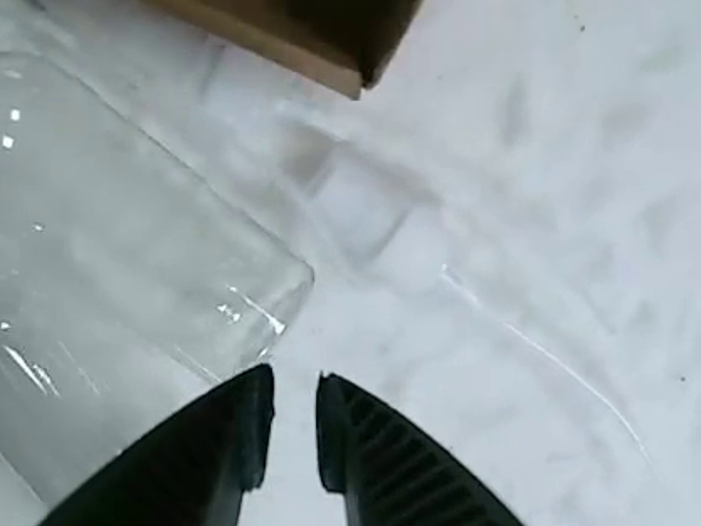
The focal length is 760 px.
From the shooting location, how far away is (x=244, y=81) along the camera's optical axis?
0.199 m

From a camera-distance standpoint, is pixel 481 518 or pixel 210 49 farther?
pixel 210 49

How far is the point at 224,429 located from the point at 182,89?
0.112 m

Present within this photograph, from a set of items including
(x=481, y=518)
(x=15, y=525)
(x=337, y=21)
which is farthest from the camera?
(x=15, y=525)

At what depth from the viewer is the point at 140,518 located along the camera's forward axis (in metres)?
0.095

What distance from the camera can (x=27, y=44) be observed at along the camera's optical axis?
0.645ft

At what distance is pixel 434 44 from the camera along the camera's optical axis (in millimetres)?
198

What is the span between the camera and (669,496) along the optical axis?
0.797ft

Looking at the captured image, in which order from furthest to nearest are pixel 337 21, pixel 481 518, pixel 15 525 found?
pixel 15 525
pixel 337 21
pixel 481 518

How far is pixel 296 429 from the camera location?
0.238m

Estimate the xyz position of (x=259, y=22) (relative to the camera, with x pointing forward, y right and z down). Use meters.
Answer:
(0.161, -0.019, -0.050)

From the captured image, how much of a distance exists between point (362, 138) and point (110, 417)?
117 mm

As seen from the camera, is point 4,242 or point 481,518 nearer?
point 481,518

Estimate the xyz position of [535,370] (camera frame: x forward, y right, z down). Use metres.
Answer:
(0.229, 0.056, 0.033)

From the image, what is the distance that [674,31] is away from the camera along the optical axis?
19.7 cm

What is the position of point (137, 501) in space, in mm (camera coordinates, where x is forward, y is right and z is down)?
(98, -28, 32)

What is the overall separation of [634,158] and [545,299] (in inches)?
1.78

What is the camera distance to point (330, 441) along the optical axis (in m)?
0.130

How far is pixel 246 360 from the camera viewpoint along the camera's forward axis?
9.06 inches

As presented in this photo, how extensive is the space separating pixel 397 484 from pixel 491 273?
0.393 feet

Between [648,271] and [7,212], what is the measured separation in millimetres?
182

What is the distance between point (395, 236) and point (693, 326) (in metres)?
0.096
